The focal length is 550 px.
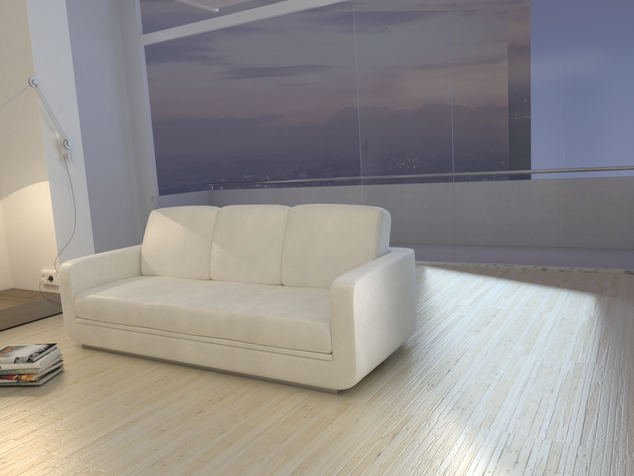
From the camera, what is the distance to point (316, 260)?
10.6ft

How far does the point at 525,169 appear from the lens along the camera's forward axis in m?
5.03

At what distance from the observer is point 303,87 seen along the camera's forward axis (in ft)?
35.8

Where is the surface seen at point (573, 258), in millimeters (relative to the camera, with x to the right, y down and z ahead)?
(2308, 181, 4937)

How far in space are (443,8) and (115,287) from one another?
12.7ft

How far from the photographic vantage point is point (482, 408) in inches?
95.2

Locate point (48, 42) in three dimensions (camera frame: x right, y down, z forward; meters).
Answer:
(-2.14, -1.56, 4.38)

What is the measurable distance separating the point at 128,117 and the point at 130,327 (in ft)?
16.0

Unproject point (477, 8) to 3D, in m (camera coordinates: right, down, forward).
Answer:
(1.47, -2.10, 5.03)

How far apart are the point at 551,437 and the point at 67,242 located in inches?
154

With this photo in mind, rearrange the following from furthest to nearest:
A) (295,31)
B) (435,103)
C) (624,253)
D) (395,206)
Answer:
1. (295,31)
2. (395,206)
3. (435,103)
4. (624,253)

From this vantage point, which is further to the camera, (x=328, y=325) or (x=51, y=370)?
(x=51, y=370)

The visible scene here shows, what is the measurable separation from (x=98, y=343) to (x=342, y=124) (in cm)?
843

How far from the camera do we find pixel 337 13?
35.6ft

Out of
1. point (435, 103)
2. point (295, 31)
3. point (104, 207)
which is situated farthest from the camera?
point (295, 31)

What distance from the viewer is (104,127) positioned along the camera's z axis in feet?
23.3

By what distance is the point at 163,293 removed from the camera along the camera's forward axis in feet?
11.0

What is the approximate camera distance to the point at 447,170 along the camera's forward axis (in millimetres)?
5396

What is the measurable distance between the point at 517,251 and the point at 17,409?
13.9 feet

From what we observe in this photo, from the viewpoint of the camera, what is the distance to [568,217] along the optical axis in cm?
491

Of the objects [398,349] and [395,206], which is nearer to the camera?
[398,349]

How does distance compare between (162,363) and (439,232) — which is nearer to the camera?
(162,363)

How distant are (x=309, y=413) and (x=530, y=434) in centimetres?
93
